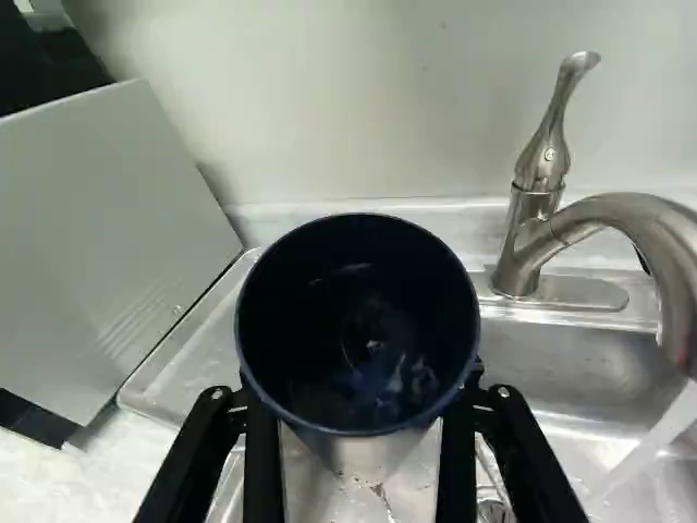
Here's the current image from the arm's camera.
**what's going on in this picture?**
a gripper is holding a dark cup near a metal sink with a faucet, with a flat grey panel off to the left.

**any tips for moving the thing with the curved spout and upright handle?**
it's fixed in place, so just turn the handle gently

**What is the distance between the camera and the dark blue cup at <358, 316>? Answer in inches. Leave out the unit.**
6.3

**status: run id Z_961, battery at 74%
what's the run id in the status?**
Z_961

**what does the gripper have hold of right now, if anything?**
a dark blue cup

**Which is farther from the spot the photo was taken from, the faucet at <534, 241> or the surface at <130, 43>?**
surface at <130, 43>

